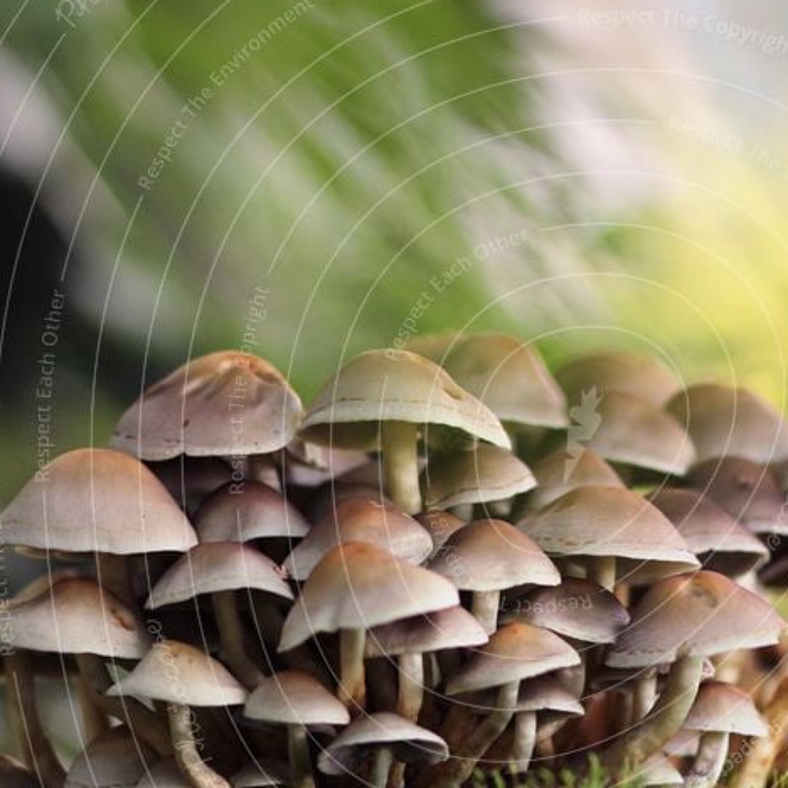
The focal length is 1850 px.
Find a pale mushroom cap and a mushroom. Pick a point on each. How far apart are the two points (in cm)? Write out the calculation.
Pale mushroom cap: at (93, 509), depth ≈ 31.3 cm
Mushroom: at (398, 415), depth ≈ 31.6 cm
Offset across the image ≈ 5.4 cm
Depth offset = 31.6 - 31.3 = 0.3 cm
Straight-line distance = √(offset across the image² + depth offset²) = √(5.4² + 0.3²) = 5.4 cm
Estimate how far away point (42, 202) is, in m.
0.393
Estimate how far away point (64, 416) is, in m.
0.396
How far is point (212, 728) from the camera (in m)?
0.335
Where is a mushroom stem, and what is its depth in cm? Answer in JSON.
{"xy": [211, 778], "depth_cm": 32.7}
